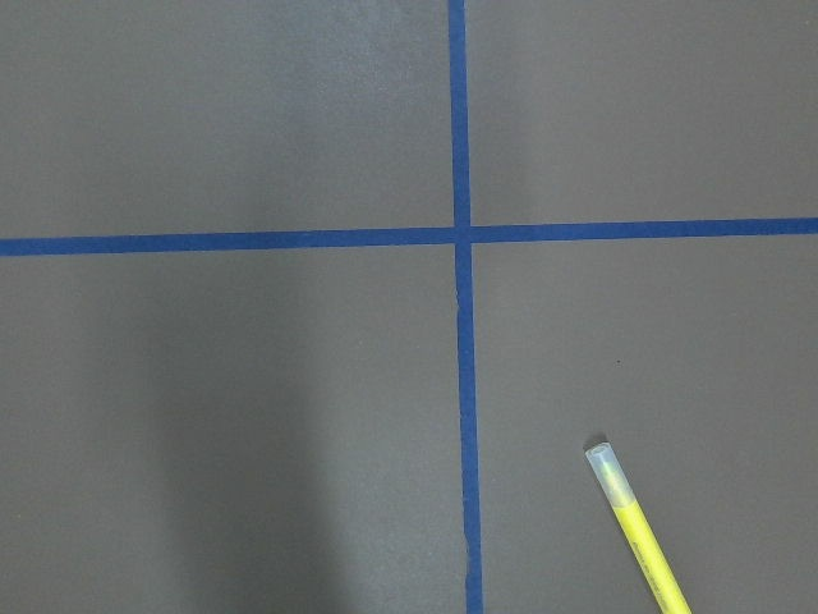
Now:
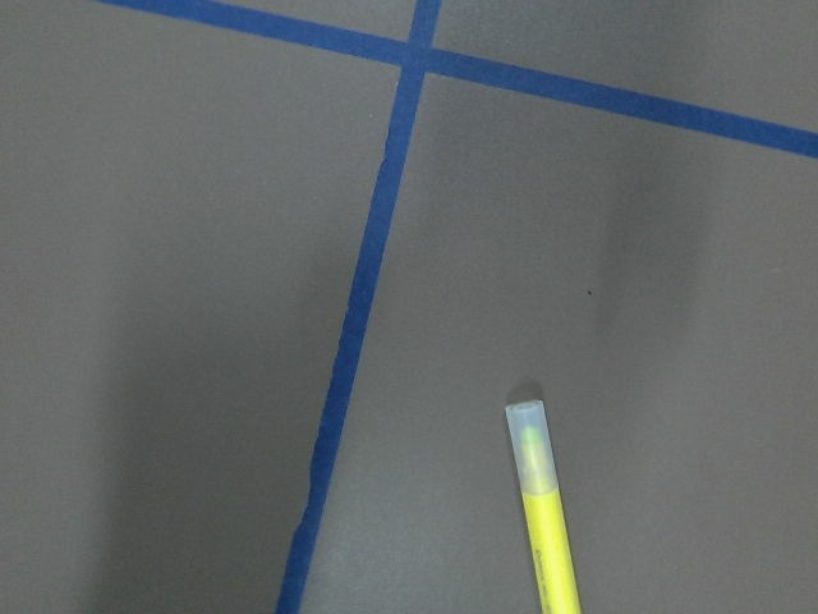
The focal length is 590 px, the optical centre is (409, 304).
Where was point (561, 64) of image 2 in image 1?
[560, 214]
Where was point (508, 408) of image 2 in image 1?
[587, 454]
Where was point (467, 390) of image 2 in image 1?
[556, 449]
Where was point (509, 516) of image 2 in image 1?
[606, 525]
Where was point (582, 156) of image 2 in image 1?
[589, 271]
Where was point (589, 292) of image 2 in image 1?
[619, 359]
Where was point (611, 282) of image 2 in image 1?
[631, 349]
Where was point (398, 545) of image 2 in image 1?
[537, 567]
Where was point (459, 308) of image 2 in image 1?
[536, 395]
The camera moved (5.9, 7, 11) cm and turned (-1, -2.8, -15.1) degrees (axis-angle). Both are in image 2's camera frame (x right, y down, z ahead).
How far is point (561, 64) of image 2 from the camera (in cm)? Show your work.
In image 1: (560, 214)
Lens distortion: small
Corrected for the turn = (560, 214) rotated by (1, 2.8, 15.1) degrees = (611, 249)
Disparity in y = 249 - 64 = 185 px
Pixels from centre = 249 - 304 = -55 px
Depth = (focal length × move down - pixels from centre × move ahead) / disparity = (590 × 7 - (-55) × 11) / 185 = (4130 - (-605)) / 185 = 4735 / 185 = 25.6 cm
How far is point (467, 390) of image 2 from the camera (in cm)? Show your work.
In image 1: (556, 449)
Lens distortion: small
Corrected for the turn = (556, 449) rotated by (1, 2.8, 15.1) degrees = (544, 477)
Disparity in y = 477 - 390 = 87 px
Pixels from centre = 477 - 304 = 173 px
Depth = (focal length × move down - pixels from centre × move ahead) / disparity = (590 × 7 - 173 × 11) / 87 = (4130 - 1903) / 87 = 2227 / 87 = 25.6 cm
